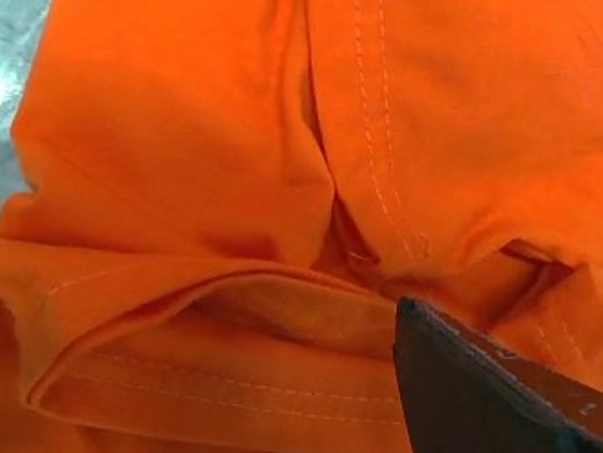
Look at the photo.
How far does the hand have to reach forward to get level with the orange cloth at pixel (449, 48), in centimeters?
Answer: ~7cm
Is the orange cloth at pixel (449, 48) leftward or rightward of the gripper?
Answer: right
